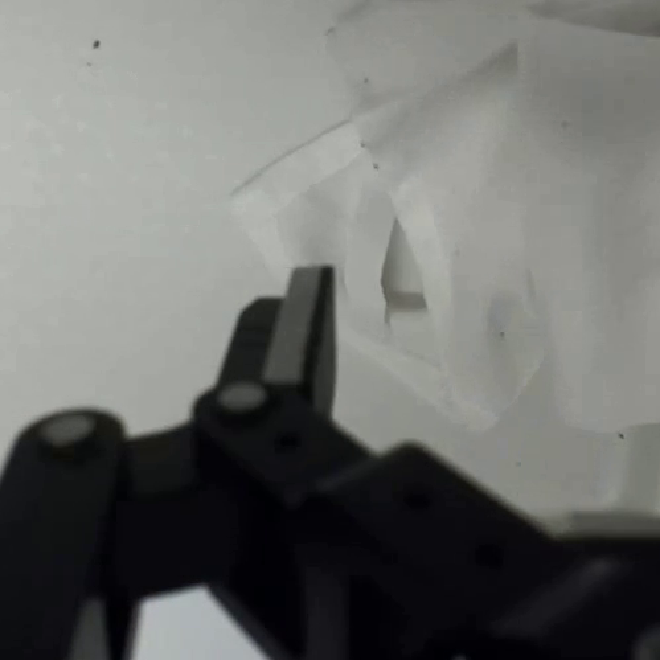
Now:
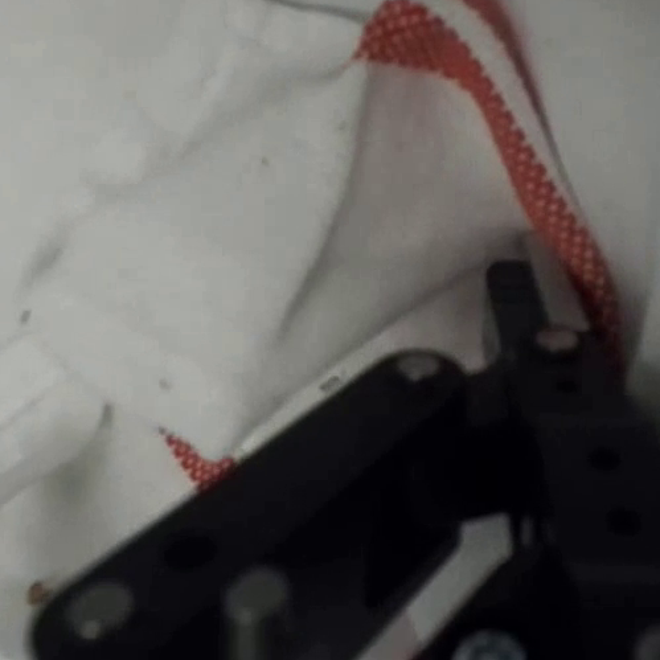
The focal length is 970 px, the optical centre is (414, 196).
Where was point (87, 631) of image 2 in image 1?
on the gripper
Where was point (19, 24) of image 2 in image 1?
out of view
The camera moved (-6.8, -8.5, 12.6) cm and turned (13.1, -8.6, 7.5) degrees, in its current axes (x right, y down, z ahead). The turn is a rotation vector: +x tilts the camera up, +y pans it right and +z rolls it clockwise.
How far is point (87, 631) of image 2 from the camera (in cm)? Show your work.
Same point in image 1: it moves with the camera, so can't triangulate
Depth by eye ≈ 8.2 cm
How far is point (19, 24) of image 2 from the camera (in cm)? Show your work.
Same point in image 1: out of view, so can't triangulate
Depth by eye ≈ 19.9 cm
